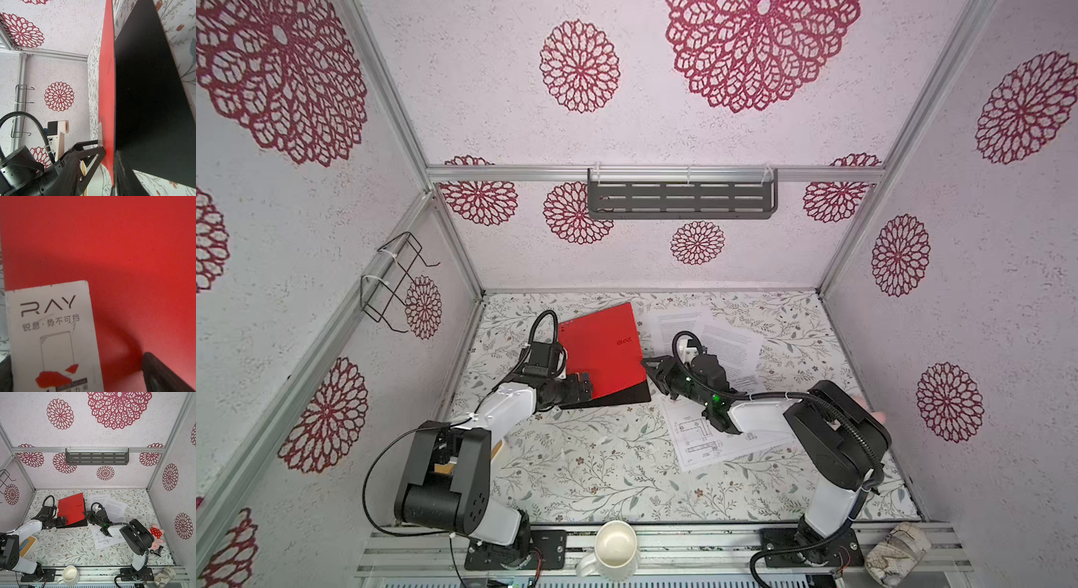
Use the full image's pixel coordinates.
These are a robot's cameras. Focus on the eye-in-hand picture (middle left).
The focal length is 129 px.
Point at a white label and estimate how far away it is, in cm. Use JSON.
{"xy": [52, 332], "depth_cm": 8.7}
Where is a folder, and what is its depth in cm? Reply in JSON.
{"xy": [148, 252], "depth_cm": 9.9}
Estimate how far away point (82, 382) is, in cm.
8.7
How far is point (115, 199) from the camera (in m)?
0.100
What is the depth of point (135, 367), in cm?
9.3
